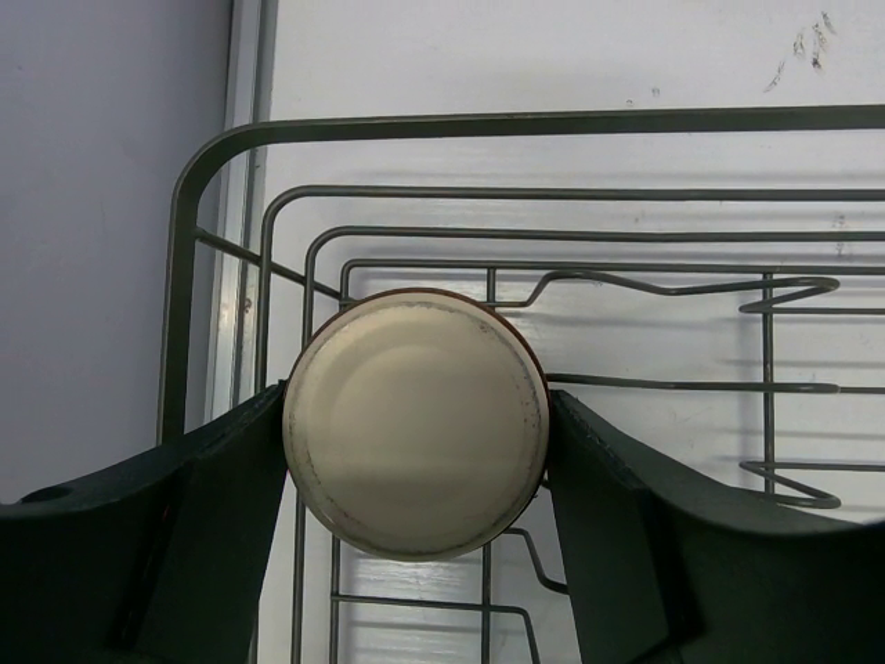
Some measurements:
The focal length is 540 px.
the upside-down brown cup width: 0.059 m
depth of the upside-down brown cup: 0.118 m
